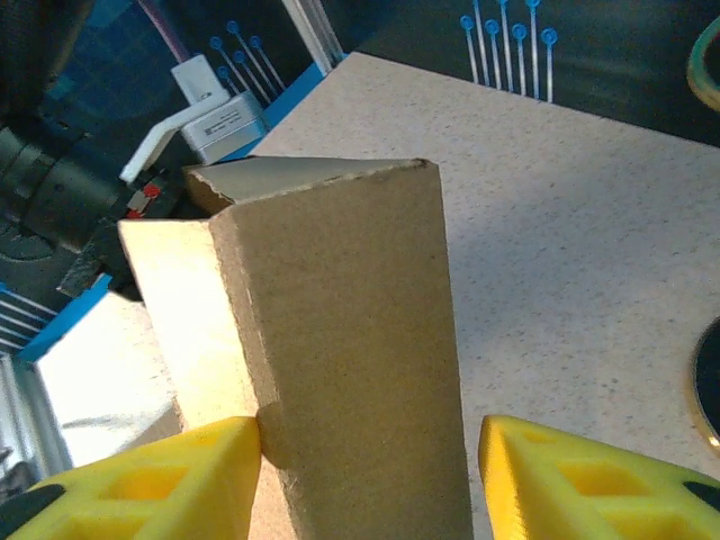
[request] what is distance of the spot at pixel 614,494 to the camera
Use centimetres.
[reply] About 6.9 centimetres
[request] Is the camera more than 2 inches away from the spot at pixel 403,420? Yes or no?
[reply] Yes
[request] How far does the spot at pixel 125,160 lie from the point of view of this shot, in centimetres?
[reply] About 67.0 centimetres
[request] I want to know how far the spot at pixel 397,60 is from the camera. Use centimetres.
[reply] About 68.1 centimetres
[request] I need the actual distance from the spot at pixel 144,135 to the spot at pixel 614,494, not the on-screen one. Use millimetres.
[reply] About 751 millimetres
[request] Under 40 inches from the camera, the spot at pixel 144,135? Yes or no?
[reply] Yes
